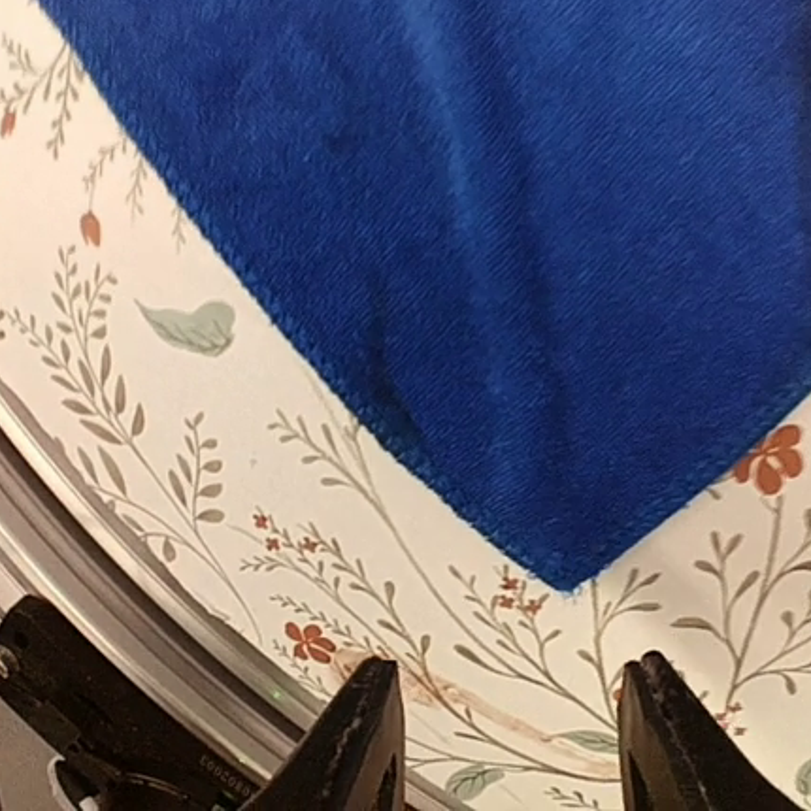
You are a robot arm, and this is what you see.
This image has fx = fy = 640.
Up-down offset from the TCP line to the blue towel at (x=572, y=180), per the wrist camera (centimeters)?
Answer: 6.6 centimeters up.
Operator question: is the blue towel on the right of the gripper? Return a boolean.
Answer: True
From the tips of the fingers, how far forward along the approach axis is the blue towel (centimeters)?
Answer: 6.5 centimeters.
